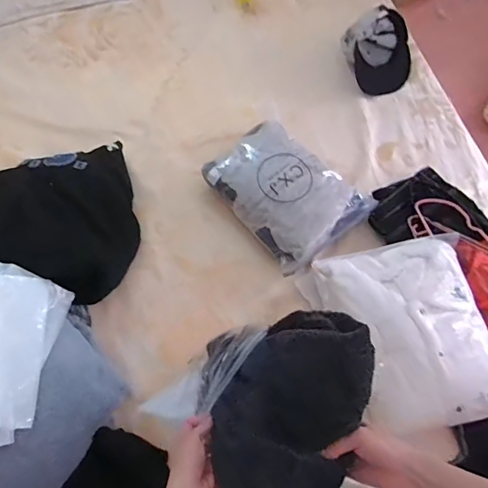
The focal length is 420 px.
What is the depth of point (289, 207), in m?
1.023
